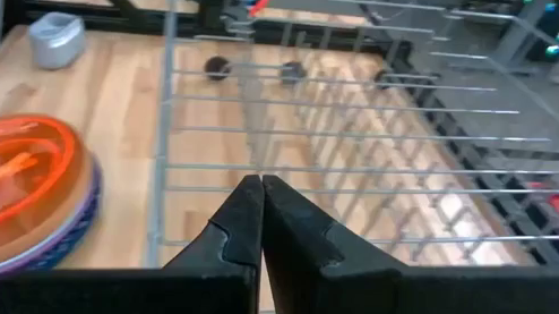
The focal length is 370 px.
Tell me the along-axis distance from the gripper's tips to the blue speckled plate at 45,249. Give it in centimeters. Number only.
16.7
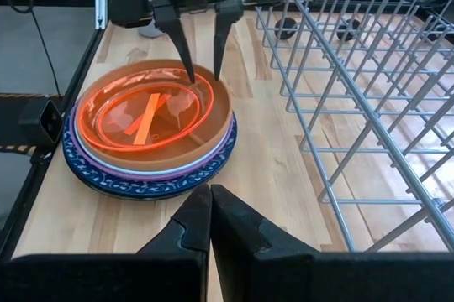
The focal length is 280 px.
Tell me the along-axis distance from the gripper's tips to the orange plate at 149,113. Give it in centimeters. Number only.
22.9
